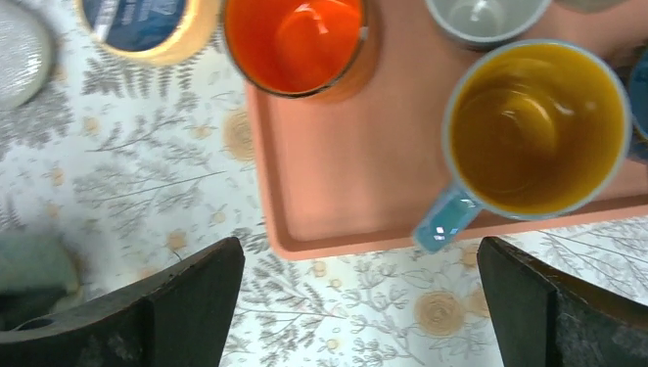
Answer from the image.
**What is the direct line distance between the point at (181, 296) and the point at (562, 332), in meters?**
0.086

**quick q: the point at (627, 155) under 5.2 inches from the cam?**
No

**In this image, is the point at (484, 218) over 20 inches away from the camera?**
No

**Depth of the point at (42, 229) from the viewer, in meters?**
0.431

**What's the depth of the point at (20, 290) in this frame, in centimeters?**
34.4

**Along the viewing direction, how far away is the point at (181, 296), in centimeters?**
10.3

